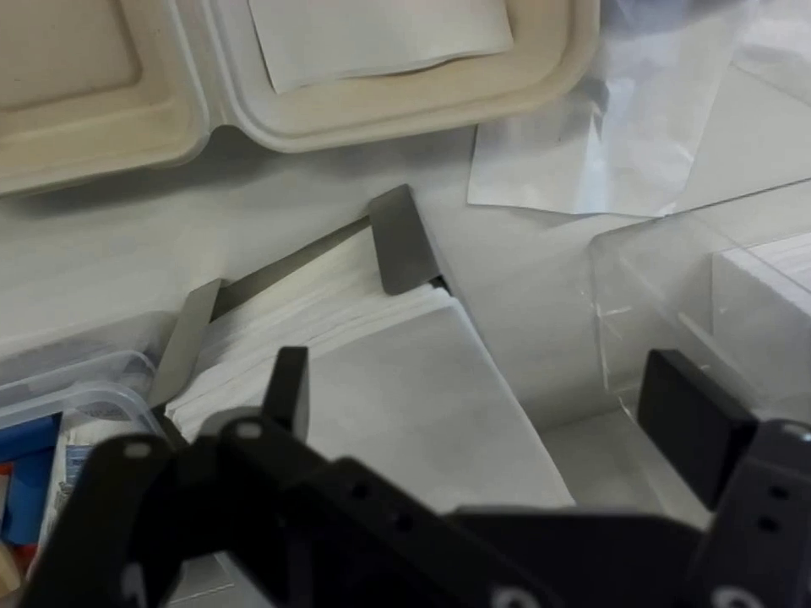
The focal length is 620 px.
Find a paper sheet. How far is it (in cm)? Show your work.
Location: (331, 39)
Opposite edges: (261, 46), (510, 46)
Size in pixels = 510 − 261 = 249 px
Physical size ≈ 11.4 cm
Depth = focal length × physical size ÷ size in pixels = 620 × 11.4 ÷ 249 = 28.4 cm
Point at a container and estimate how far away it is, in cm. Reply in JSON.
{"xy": [46, 94], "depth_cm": 29.5}
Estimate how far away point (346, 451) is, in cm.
25.6
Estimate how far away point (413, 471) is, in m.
0.262
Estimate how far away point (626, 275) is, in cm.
36.3
